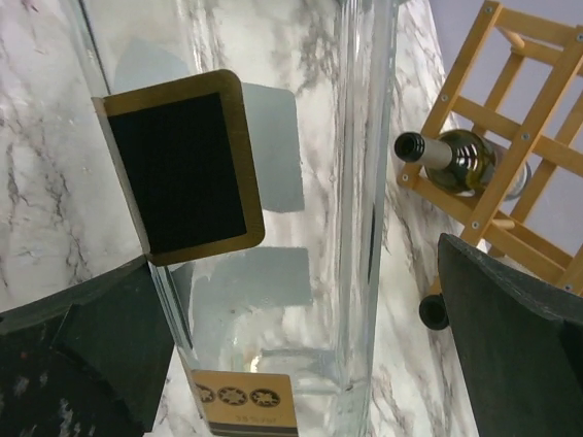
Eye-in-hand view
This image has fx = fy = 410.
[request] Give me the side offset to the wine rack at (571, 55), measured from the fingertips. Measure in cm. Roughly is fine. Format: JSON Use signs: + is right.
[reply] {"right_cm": 24}
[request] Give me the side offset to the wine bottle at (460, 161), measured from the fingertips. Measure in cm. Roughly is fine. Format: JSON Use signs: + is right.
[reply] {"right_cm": 14}
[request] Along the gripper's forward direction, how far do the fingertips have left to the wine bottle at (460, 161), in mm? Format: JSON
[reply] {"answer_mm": 222}
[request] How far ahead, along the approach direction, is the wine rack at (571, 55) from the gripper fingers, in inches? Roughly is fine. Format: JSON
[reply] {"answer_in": 10}
